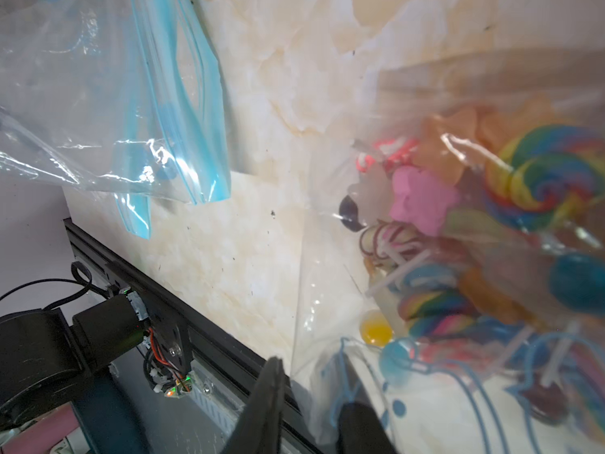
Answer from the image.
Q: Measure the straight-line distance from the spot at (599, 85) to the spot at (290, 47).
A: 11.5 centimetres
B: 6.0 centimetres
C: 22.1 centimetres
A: A
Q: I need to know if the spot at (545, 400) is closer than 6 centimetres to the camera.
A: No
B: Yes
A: A
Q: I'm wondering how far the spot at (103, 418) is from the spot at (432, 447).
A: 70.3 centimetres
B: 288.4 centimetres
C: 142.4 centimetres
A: A
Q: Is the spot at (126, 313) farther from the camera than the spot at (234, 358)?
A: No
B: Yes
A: B
